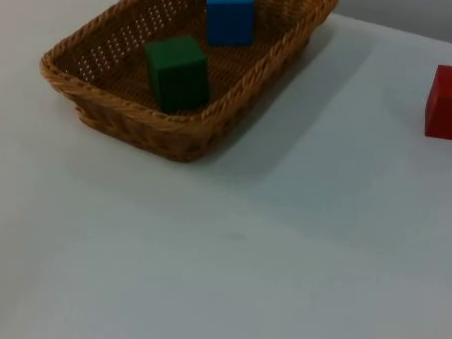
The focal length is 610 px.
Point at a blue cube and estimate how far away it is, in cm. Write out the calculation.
Position in the image: (230, 5)
Opposite edges: (208, 16), (253, 16)
Apparent span = 253 - 208 = 45 px
Actual span ≈ 4.9 cm
Distance = focal length · actual span / apparent span = 610 · 4.9 / 45 = 66.4 cm
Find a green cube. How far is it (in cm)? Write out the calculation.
Position in the image: (177, 62)
Opposite edges: (172, 38), (185, 109)
Apparent span = √((185 - 172)² + (109 - 38)²) = 72 px
Actual span ≈ 6.8 cm
Distance = focal length · actual span / apparent span = 610 · 6.8 / 72 = 57.6 cm
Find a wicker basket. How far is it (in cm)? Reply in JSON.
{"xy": [95, 67], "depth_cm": 62.5}
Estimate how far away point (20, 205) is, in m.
0.543
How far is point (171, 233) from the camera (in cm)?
51.6
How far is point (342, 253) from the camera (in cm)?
49.7
